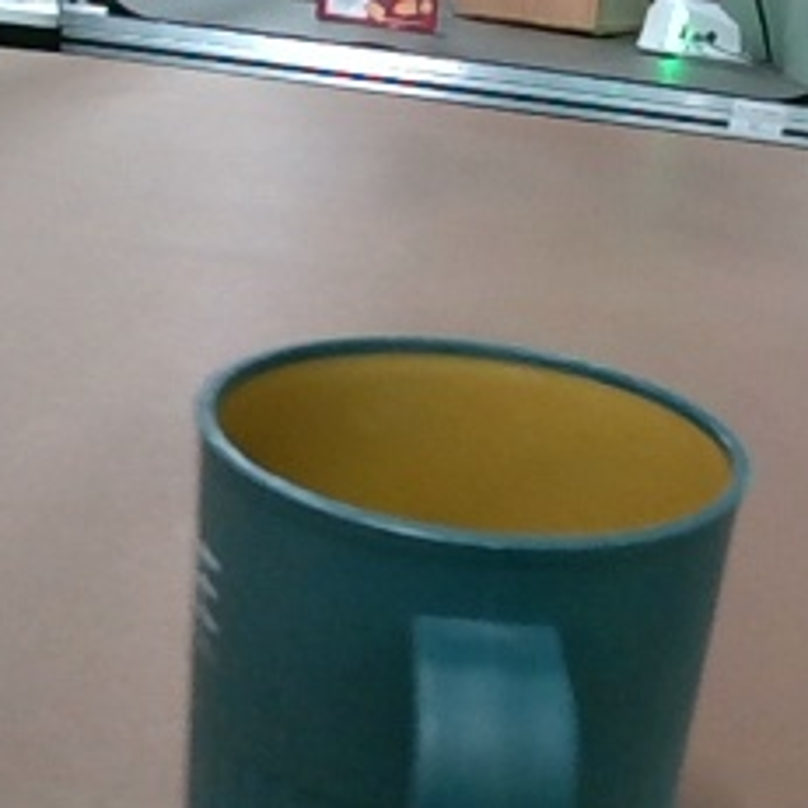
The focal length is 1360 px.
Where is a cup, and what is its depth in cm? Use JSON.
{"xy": [463, 536], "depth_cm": 16.3}
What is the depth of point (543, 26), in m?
2.791
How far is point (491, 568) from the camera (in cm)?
16.4
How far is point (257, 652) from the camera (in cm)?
17.8
